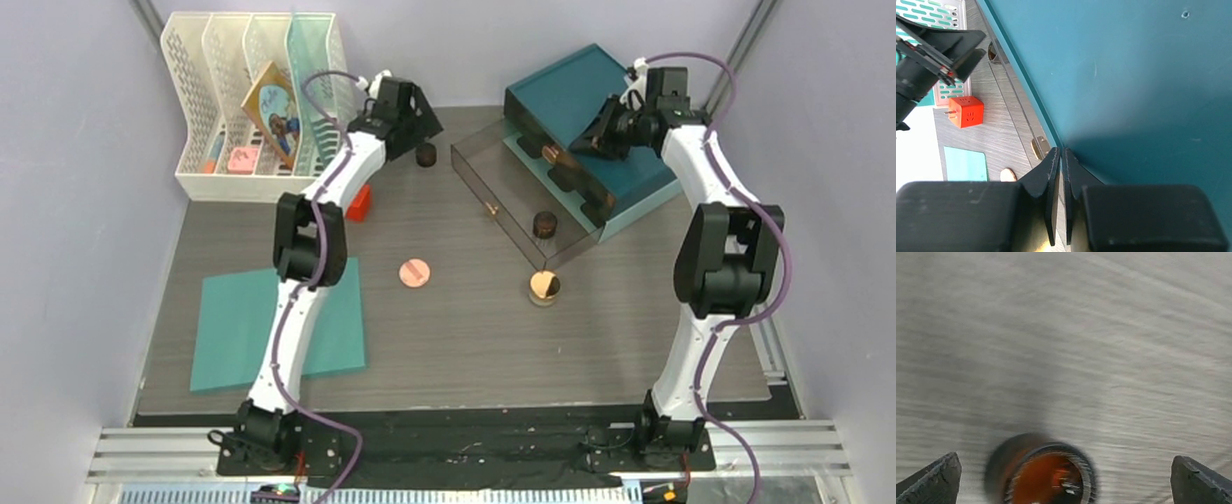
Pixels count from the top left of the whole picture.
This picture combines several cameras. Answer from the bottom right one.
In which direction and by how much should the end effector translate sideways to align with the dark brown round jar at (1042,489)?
Left 0.013 m
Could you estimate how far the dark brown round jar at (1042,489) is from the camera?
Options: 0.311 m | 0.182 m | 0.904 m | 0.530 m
0.182 m
